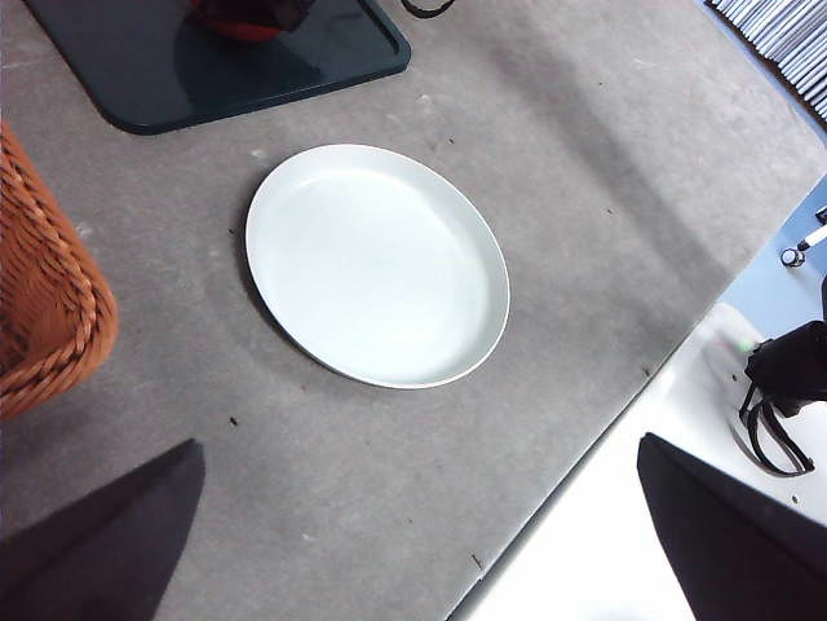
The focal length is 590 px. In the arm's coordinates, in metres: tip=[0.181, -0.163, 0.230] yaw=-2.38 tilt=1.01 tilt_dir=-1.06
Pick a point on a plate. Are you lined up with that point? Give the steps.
Plate: pixel (377, 265)
Going straight down, the gripper lands at: (265, 604)
Gap right in the image ≈ 0.042 m
Gap up in the image ≈ 0.209 m
Image right, in the arm's axes = (cos(yaw), sin(yaw)) = (cos(-2.38), sin(-2.38)) = (-0.724, -0.690)
Image up, in the arm's axes = (-sin(yaw), cos(yaw)) = (0.690, -0.724)
Move = gap right × image right + gap up × image up = 0.042 × (-0.724, -0.690) + 0.209 × (0.690, -0.724) = (0.114, -0.180) m
New position = tip + move = (0.181, -0.163) + (0.114, -0.180) = (0.295, -0.343) m
Distance to move = √(0.114² + (-0.180)²) = 0.213 m
Lined up (within 0.02 m)? 0.213 ≥ 0.02, so no
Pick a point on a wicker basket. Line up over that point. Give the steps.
Wicker basket: pixel (58, 311)
Going straight down, the gripper lands at: (265, 604)
Gap right in the image ≈ -0.116 m
Gap up in the image ≈ 0.103 m
Image right, in the arm's axes = (cos(yaw), sin(yaw)) = (cos(-2.38), sin(-2.38)) = (-0.724, -0.690)
Image up, in the arm's axes = (-sin(yaw), cos(yaw)) = (0.690, -0.724)
Move = gap right × image right + gap up × image up = -0.116 × (-0.724, -0.690) + 0.103 × (0.690, -0.724) = (0.155, 0.005) m
New position = tip + move = (0.181, -0.163) + (0.155, 0.005) = (0.336, -0.158) m
Distance to move = √(0.155² + 0.005²) = 0.155 m
Lined up before moving (within 0.02 m)? 0.155 ≥ 0.02, so no
